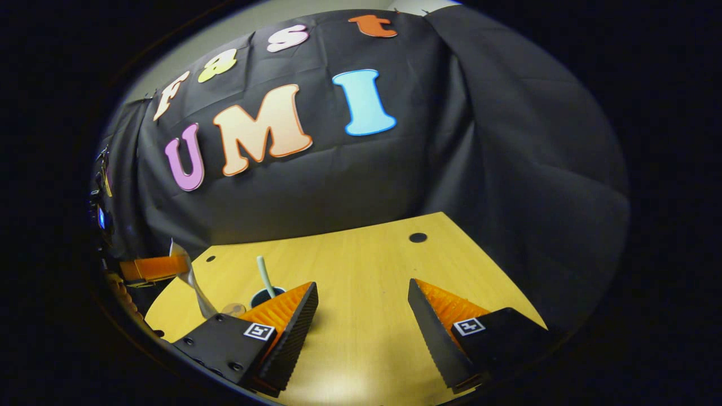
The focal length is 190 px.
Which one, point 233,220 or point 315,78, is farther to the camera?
point 233,220

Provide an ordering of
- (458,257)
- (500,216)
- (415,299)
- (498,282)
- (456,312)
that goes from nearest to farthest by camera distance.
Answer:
(456,312), (415,299), (498,282), (458,257), (500,216)

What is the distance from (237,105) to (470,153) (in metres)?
0.931

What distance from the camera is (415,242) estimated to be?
1.596 feet

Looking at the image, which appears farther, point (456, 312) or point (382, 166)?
point (382, 166)

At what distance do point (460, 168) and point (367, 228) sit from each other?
43.1cm

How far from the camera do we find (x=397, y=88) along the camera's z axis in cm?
50.7

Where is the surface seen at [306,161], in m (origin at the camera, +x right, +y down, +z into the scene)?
(-0.189, -0.179, 0.581)

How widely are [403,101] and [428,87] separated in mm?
130

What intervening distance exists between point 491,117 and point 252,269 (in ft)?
3.281

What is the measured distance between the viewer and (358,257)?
0.472 metres

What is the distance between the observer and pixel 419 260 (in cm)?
40.6

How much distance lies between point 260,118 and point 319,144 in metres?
0.268

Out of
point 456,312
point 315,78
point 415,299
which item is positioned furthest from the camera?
point 315,78

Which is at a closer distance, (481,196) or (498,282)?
(498,282)

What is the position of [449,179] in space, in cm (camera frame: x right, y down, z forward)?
(32.9, -12.2, 61.4)

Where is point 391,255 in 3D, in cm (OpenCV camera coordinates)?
(7.6, 14.0, 45.4)

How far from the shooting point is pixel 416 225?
0.578 m

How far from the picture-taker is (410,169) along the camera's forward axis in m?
0.603

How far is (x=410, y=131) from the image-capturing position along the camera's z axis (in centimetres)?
55.7

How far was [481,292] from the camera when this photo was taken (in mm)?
252

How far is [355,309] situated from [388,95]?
713mm

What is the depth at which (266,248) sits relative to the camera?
0.598 m
